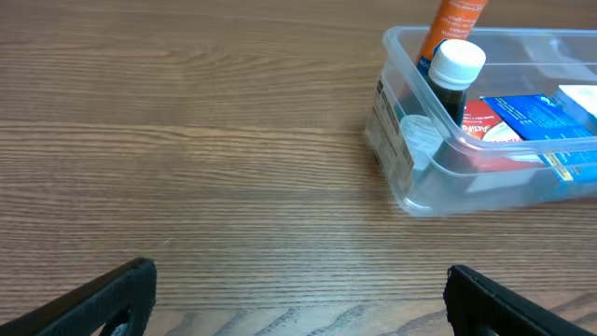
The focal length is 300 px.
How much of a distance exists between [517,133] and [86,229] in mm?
370

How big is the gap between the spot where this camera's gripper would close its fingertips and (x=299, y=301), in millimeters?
117

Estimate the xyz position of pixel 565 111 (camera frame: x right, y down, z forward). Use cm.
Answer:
(27.3, -5.9, 30.8)

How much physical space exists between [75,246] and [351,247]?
7.56 inches

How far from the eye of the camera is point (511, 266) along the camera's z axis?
0.772 ft

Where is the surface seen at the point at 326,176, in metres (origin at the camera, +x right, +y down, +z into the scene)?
(0.023, 0.007, 0.266)

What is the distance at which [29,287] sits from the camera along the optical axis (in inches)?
7.25

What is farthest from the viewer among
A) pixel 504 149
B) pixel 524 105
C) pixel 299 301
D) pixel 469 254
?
pixel 524 105

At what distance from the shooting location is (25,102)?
0.27m

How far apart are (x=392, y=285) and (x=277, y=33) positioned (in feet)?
1.11

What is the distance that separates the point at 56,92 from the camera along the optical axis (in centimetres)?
28.6

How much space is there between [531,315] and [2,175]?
0.32 m

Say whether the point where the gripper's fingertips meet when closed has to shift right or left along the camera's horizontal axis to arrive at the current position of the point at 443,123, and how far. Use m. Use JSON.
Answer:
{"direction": "right", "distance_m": 0.086}

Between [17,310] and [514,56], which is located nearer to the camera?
[17,310]

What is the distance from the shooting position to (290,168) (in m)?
0.27

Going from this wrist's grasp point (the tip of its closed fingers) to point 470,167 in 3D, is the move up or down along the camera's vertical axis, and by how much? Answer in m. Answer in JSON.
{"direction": "up", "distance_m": 0.035}

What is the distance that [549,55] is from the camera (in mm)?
289

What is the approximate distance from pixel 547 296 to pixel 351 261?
5.90 inches

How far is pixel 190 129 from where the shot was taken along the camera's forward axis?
0.28 meters

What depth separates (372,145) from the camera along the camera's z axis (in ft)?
0.97

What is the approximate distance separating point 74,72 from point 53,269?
21.3 cm

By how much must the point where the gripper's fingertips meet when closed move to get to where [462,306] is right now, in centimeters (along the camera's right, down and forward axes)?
(4.7, 0.5, -1.0)

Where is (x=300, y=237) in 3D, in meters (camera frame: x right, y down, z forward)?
(0.000, 0.051, 0.228)

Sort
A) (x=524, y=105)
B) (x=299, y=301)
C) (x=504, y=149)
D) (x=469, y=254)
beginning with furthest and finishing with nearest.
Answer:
(x=524, y=105)
(x=469, y=254)
(x=299, y=301)
(x=504, y=149)

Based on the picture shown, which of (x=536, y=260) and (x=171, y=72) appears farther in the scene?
(x=171, y=72)

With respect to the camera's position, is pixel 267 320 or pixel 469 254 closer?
pixel 267 320

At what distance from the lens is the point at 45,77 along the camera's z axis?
29.7cm
